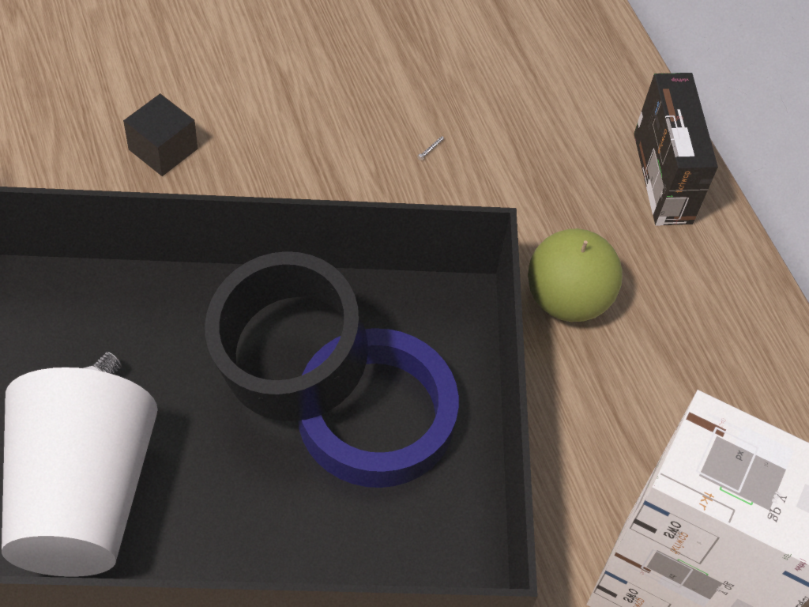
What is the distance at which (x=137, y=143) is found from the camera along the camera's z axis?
36.08 inches

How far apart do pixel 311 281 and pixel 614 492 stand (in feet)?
0.763

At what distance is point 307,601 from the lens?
2.319 ft

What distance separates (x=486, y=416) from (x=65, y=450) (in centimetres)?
26.9

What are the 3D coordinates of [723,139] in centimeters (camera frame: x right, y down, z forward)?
(46.1, -23.7, 187.3)

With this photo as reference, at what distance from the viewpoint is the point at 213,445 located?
81.4 cm

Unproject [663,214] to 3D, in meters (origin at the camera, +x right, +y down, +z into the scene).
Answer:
(0.184, -0.063, 0.920)

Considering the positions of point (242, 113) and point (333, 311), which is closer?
point (333, 311)

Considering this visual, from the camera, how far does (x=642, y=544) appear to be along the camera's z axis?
2.240ft

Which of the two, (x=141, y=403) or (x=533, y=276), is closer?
(x=141, y=403)

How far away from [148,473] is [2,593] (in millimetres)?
129

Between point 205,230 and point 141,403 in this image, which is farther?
point 205,230

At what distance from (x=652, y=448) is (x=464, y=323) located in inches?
5.86

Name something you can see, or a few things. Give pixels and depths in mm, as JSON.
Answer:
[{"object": "box", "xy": [675, 148], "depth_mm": 882}]

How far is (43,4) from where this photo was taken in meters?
1.005

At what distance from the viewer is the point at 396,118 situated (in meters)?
0.969

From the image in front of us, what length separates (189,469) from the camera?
2.638 feet

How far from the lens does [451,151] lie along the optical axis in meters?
0.955
